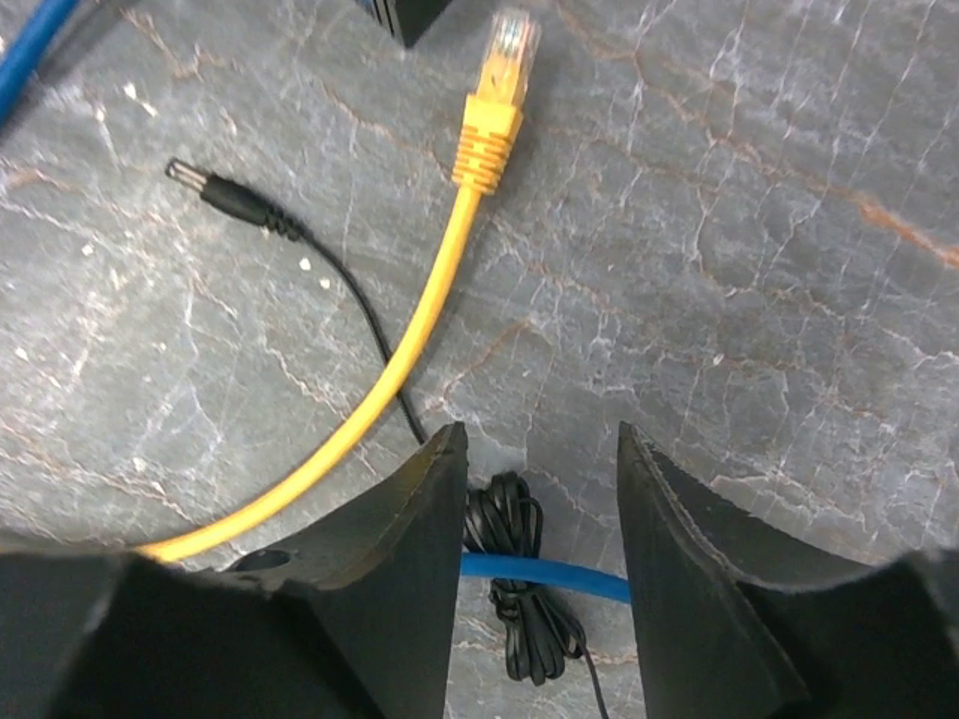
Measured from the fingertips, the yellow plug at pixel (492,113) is 8 cm away.
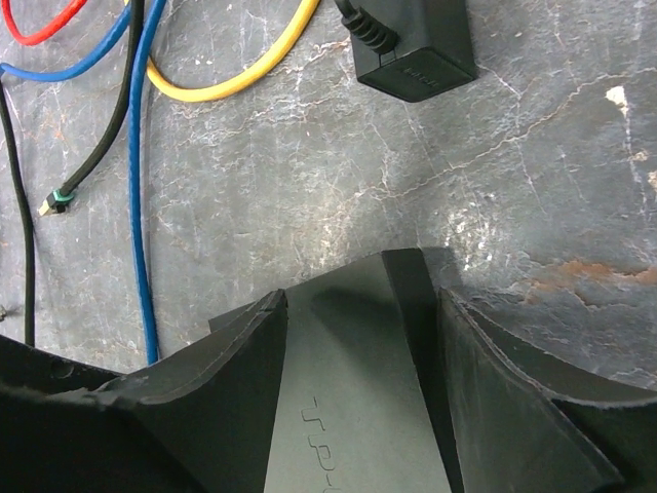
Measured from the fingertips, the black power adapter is 8 cm away.
